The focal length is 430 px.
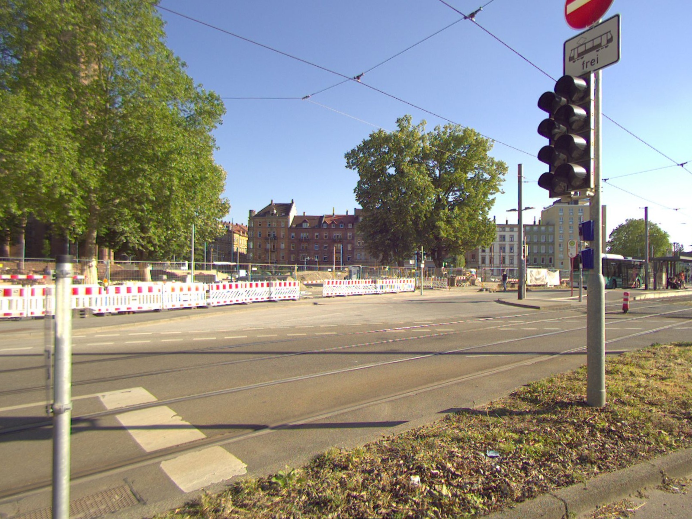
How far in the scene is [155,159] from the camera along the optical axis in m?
26.8

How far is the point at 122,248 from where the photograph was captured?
65.0 metres

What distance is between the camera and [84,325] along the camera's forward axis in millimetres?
11414

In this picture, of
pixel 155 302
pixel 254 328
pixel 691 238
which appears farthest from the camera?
pixel 691 238

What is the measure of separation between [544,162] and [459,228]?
163 ft

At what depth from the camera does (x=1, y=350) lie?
26.5ft

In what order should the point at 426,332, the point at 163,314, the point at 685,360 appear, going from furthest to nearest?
the point at 163,314 > the point at 426,332 > the point at 685,360

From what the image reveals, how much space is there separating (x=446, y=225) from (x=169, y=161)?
33.2 meters

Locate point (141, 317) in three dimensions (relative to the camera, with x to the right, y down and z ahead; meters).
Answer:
(-6.19, 1.69, 13.27)

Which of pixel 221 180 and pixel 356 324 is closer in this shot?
pixel 356 324

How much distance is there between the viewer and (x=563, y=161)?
12.8 ft

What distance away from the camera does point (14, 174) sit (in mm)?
22946

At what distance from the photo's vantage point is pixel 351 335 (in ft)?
31.7

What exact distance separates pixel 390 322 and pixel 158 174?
954 inches

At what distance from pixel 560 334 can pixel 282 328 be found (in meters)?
6.82

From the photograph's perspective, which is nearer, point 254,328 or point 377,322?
point 254,328

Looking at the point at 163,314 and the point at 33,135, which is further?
the point at 33,135

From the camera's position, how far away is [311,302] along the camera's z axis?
21620 millimetres

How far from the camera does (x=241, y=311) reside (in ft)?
54.6

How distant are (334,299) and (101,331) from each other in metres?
14.4

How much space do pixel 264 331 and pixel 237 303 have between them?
9653mm

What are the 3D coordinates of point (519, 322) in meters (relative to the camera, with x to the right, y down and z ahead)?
(5.00, 1.75, 11.95)

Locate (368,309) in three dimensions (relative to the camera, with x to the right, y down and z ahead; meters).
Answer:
(0.87, 1.84, 16.11)
